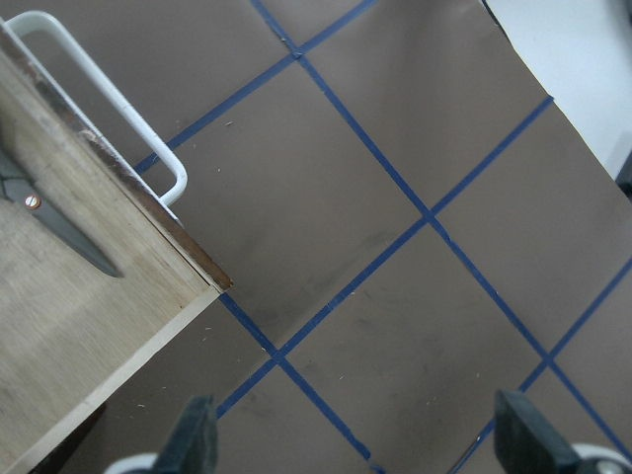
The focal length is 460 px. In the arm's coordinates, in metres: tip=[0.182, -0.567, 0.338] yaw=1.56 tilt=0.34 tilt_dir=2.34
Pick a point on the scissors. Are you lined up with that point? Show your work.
Scissors: at (16, 187)
Going straight down, the gripper lands at: (255, 334)
Offset right in the picture ≈ -0.186 m
Offset up in the picture ≈ 0.120 m
Picture right, in the arm's axes = (cos(yaw), sin(yaw)) = (cos(1.56), sin(1.56)) = (0.011, 1.000)
Picture up, in the arm's axes = (-sin(yaw), cos(yaw)) = (-1.000, 0.011)
Move = offset right × picture right + offset up × picture up = -0.186 × (0.011, 1.000) + 0.120 × (-1.000, 0.011) = (-0.122, -0.185) m
Target = tip + move = (0.182, -0.567) + (-0.122, -0.185) = (0.060, -0.752) m
Length of the move = √((-0.122)² + (-0.185)²) = 0.222 m
Lined up (within 0.02 m)? 0.222 ≥ 0.02, so no
